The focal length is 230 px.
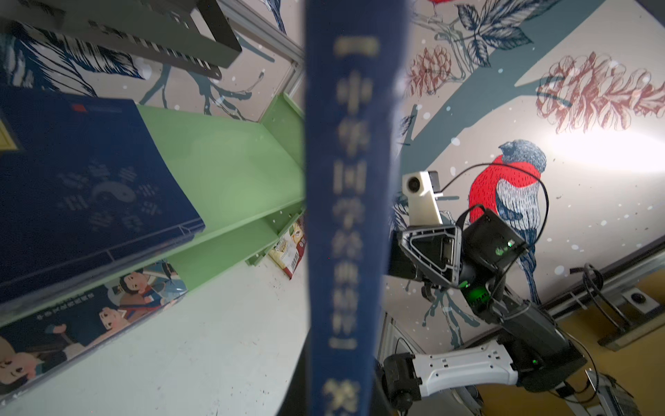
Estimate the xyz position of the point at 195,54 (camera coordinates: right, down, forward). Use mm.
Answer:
(-188, -191, 323)

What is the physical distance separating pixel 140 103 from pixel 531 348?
891mm

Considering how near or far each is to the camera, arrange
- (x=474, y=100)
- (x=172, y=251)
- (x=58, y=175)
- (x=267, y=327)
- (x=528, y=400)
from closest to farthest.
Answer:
(x=58, y=175)
(x=172, y=251)
(x=267, y=327)
(x=474, y=100)
(x=528, y=400)

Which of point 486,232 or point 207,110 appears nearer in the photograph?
point 486,232

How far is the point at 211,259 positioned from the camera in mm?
398

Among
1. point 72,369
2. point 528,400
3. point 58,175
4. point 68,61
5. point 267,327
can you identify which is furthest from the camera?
point 528,400

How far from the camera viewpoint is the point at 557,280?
2.136 ft

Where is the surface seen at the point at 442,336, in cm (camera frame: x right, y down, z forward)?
(38.5, 43.2, 80.9)

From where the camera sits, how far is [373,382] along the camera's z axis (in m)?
0.069

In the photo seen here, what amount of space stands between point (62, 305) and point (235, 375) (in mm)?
292

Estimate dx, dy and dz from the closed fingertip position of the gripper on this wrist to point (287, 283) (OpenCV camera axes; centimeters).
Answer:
(-12.0, 15.8, 55.3)

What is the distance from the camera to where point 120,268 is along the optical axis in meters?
0.167

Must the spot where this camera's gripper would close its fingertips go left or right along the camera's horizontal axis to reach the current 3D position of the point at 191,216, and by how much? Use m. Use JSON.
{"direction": "left", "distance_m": 0.123}

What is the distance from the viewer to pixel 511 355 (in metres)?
0.466

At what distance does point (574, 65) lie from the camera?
0.525 metres

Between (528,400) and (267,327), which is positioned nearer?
(267,327)

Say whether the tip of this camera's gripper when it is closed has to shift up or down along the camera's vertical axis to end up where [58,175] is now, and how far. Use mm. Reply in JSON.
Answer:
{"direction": "up", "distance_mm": 67}

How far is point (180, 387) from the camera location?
36.5 centimetres

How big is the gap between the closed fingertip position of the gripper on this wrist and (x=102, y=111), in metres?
0.244

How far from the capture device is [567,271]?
639 millimetres

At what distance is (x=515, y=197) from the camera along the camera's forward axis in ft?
2.071

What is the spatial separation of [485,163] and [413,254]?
0.531m

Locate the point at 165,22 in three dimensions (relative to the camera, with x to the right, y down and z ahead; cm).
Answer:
(-18.6, -19.0, 26.3)

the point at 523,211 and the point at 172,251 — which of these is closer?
the point at 172,251

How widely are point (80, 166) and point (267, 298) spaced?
477mm

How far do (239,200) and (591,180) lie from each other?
2.639 feet

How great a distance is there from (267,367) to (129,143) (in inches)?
17.65
